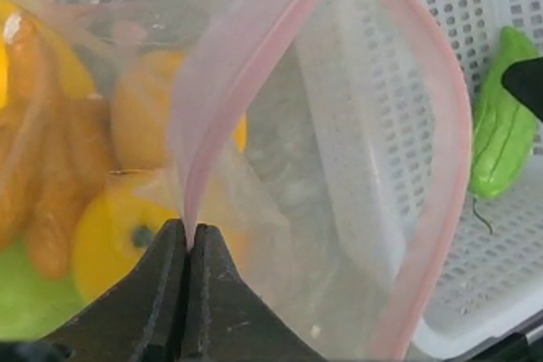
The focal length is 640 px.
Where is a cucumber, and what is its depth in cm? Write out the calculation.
Position in the image: (504, 124)
Edges: (501, 194), (510, 26)
Size in pixels = √((510 − 501)² + (194 − 26)²) = 168 px
True size ≈ 12.8 cm
Distance = focal length × true size / size in pixels = 640 × 12.8 / 168 = 48.8 cm
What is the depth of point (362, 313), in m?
0.465
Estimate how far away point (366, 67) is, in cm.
32.1
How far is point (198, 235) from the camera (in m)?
0.133
